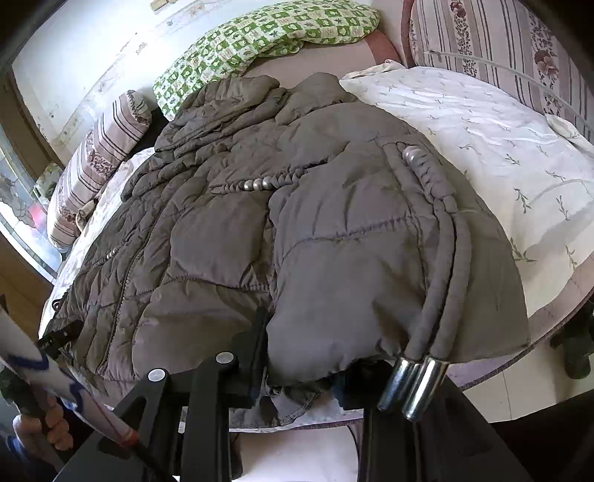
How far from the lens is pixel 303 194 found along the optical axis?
5.29 inches

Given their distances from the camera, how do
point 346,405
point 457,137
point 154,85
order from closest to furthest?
point 346,405, point 457,137, point 154,85

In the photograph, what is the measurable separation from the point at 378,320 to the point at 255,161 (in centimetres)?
19.4

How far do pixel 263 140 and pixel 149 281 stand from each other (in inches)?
7.99

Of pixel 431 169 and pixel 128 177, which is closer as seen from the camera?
pixel 431 169

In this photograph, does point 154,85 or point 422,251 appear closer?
point 422,251

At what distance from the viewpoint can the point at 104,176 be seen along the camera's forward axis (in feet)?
2.075

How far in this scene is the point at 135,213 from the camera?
291mm

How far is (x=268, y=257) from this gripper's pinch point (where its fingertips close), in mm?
39

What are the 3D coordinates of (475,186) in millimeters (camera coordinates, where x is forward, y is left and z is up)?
(126, -137, 53)

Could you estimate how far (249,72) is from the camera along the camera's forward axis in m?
0.507

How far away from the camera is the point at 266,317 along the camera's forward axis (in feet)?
0.319

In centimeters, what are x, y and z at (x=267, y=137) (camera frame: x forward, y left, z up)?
(25.1, 3.3, 14.5)

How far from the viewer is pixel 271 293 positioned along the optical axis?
11.9 cm

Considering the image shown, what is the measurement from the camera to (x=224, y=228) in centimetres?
14.8

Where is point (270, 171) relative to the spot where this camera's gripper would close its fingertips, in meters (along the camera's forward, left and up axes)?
(0.050, 0.021, 0.107)

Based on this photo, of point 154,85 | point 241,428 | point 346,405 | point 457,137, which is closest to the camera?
point 346,405

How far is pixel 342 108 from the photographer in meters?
0.217

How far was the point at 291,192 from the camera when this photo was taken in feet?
0.491

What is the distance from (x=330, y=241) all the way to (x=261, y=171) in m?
0.120

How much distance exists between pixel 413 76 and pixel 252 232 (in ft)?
1.869

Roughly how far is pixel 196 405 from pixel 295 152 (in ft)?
0.636

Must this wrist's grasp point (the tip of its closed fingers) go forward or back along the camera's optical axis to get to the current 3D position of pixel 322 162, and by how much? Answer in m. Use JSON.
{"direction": "forward", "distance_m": 0.032}

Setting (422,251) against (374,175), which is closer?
(422,251)

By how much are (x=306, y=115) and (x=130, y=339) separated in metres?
0.302

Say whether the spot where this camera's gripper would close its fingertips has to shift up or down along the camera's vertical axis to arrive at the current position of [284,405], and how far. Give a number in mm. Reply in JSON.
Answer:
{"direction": "down", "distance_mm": 27}

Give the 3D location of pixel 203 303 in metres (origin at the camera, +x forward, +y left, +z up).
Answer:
(0.122, 0.052, -0.027)
